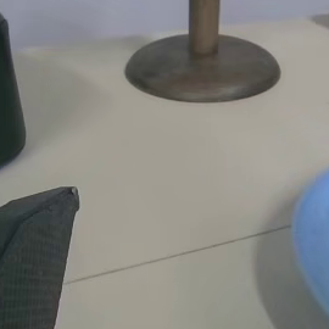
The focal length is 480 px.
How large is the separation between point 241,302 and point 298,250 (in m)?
0.04

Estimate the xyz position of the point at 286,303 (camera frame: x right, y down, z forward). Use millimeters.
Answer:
(61, 69, 234)

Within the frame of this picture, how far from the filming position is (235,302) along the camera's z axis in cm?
23.8

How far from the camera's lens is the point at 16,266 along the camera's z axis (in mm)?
74

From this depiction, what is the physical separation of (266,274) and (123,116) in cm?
20.6

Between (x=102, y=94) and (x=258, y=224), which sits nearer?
(x=258, y=224)

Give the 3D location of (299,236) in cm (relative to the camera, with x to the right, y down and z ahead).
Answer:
(7.2, 3.9, 25.2)

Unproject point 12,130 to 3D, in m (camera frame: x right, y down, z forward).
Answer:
(-0.106, -0.023, 0.345)

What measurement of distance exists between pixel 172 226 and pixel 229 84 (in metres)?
0.18

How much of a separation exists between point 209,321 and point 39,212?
6.53 inches

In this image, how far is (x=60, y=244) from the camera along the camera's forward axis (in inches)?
3.67

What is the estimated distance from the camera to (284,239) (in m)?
0.27

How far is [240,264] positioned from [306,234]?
0.129 ft

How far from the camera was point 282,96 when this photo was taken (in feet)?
1.42

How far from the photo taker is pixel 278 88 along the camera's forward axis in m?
0.45

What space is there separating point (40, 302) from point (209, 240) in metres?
0.20

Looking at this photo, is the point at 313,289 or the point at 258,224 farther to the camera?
the point at 258,224

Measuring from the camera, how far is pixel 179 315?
0.769 feet

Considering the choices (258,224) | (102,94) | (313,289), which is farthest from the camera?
(102,94)

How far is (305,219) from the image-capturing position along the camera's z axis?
0.26 metres

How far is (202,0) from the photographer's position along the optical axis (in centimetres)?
44.0

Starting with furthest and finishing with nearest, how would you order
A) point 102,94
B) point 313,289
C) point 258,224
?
point 102,94 > point 258,224 > point 313,289
